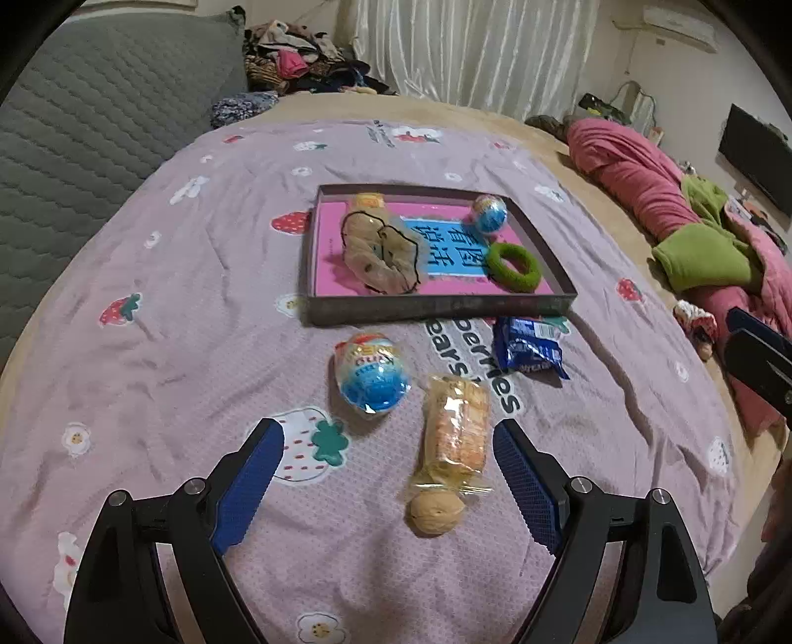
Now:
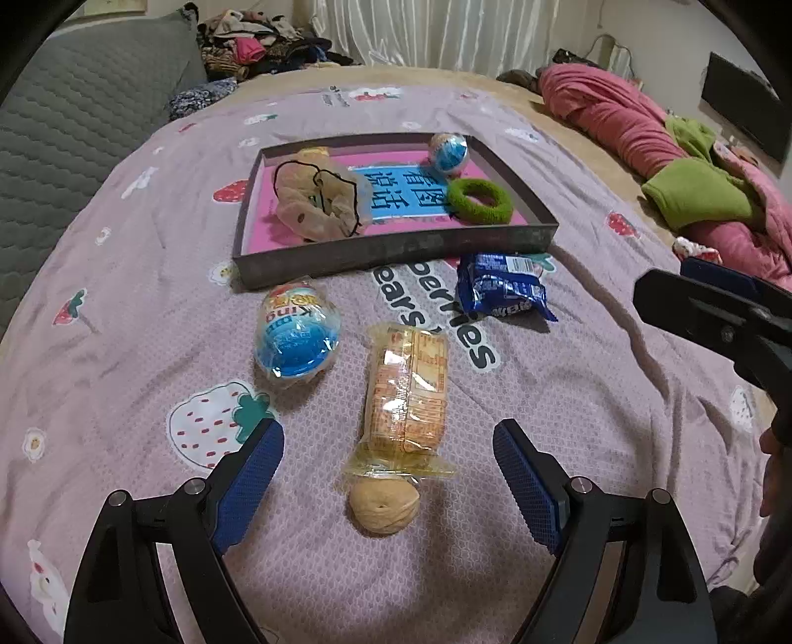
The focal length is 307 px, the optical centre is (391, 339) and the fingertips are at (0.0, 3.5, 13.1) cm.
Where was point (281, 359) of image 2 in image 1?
[369, 397]
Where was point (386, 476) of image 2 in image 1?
[441, 490]
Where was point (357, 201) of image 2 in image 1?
[417, 260]
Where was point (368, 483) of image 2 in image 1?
[429, 495]
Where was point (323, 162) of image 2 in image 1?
[386, 215]
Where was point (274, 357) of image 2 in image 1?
[363, 395]
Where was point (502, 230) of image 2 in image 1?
[531, 297]
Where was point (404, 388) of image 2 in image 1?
[459, 426]
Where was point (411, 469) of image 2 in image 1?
[460, 486]
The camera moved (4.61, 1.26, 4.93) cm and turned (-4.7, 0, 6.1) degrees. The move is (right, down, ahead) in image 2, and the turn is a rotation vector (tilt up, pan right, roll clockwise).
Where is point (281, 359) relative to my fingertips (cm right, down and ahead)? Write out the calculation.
Same point in image 1: (369, 397)
Lens distortion: small
Without the rotation = (369, 397) rotated by (4.7, 0, -6.1) degrees = (374, 373)
Parallax in x = 374 - 281 = 93 px
Pixels from centre = 374 - 391 = -17 px
Depth = (focal length * move right - pixels from centre * move ahead) / parallax = (307 * 4.61 - (-17) * 4.93) / 93 = (1415.27 - (-83.81)) / 93 = 1499.08 / 93 = 16.1 cm
Right of the camera ≈ -6.0 cm
Down from the camera ≈ 1.1 cm
From the fingertips = (right, down, depth) - fingertips = (-6.0, 1.1, 16.1) - (0.0, 3.5, 13.1) = (-6.0, -2.4, 3.0) cm
Would closing now pinch that exact spot? no
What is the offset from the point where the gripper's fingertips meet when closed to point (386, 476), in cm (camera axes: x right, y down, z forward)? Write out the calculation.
Same point in image 1: (441, 490)
Lens distortion: too large to triangulate
Depth ≈ 14.1 cm
Right of the camera ≈ -0.2 cm
Down from the camera ≈ 6.8 cm
From the fingertips = (right, down, depth) - fingertips = (-0.2, 6.8, 14.1) - (0.0, 3.5, 13.1) = (-0.2, 3.3, 1.0) cm
Would closing now pinch that exact spot? no
